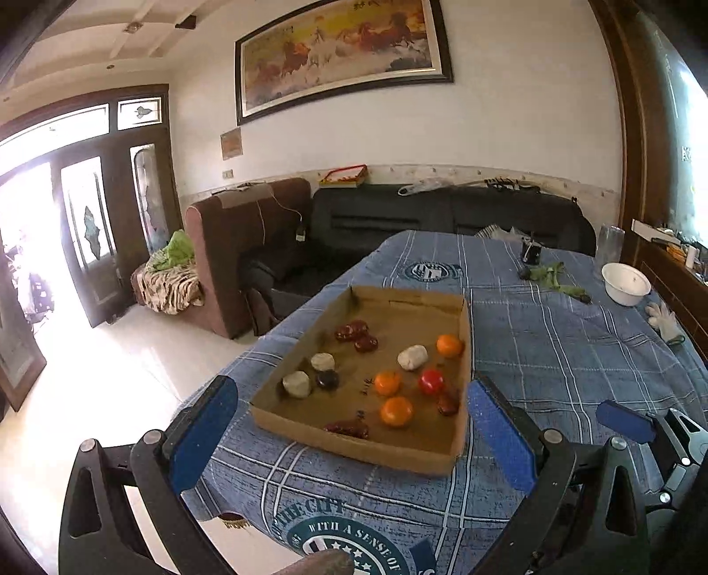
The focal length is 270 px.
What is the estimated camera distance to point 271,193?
1.634 m

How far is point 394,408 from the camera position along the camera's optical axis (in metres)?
0.242

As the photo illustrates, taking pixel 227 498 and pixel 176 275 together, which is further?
pixel 176 275

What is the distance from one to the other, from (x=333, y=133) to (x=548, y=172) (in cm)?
149.7

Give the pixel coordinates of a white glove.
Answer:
(664, 323)

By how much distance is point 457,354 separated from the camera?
32.7 centimetres

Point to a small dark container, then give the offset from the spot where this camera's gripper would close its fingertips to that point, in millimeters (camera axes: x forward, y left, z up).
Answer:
[530,251], offset (468, -465, 156)

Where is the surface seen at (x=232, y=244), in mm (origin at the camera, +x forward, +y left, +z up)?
(1462, 703, 312)

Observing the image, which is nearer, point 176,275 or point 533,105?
point 533,105

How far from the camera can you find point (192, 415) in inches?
2.83

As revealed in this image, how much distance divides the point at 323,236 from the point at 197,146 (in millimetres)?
2092

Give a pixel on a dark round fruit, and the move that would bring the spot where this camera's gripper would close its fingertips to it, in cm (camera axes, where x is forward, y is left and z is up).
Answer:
(328, 379), offset (16.8, 2.8, -5.8)

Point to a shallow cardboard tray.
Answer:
(443,458)

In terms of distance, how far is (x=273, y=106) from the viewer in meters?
1.779

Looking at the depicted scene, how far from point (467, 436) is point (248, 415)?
0.761ft

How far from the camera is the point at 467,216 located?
136.9 cm

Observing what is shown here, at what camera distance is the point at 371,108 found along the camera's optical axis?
1534 mm

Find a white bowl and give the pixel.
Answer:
[625,283]

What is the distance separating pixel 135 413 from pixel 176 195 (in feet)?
9.015

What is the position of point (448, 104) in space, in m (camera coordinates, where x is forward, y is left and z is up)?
(1.309, -0.599, 1.210)

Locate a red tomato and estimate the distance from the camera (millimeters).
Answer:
(430, 381), 273 millimeters

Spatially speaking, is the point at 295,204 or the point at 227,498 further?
the point at 295,204

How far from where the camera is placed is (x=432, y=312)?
0.440 meters
